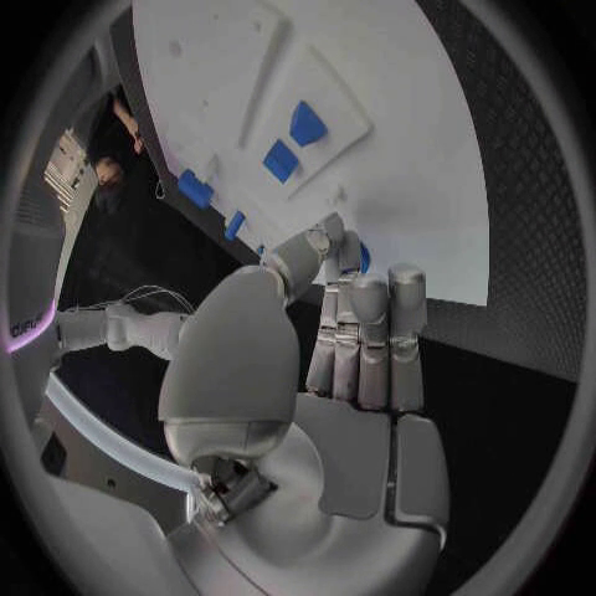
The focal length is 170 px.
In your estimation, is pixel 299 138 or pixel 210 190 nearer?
pixel 299 138

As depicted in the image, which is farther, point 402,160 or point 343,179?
point 343,179

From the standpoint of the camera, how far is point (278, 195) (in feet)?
0.551

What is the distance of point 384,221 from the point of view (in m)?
0.127

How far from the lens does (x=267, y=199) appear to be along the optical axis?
190 millimetres

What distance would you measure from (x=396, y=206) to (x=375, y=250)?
0.057 meters

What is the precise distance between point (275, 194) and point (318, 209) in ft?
0.173

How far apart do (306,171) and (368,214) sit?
0.060 meters

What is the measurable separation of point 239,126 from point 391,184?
126 mm

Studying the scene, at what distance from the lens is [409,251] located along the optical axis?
0.135m

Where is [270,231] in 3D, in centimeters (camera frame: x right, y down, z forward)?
(-4.7, -8.1, 24.3)

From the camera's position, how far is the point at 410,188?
8.9 centimetres

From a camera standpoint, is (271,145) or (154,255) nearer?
(271,145)

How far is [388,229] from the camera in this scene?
0.429 feet

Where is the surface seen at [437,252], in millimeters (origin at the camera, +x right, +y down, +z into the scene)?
(116, -32, 113)

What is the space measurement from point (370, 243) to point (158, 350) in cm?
57.7

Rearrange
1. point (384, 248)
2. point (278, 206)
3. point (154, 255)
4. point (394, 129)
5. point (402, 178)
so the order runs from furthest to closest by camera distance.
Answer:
point (154, 255), point (278, 206), point (384, 248), point (402, 178), point (394, 129)

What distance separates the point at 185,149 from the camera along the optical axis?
0.143 metres

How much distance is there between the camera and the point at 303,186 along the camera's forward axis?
146mm

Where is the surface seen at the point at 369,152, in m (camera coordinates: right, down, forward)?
(0.044, -0.076, 0.087)

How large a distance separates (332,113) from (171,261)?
1.206m

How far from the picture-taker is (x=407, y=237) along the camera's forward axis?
124mm

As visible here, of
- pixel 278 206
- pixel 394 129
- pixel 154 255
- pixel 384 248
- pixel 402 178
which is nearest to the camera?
pixel 394 129
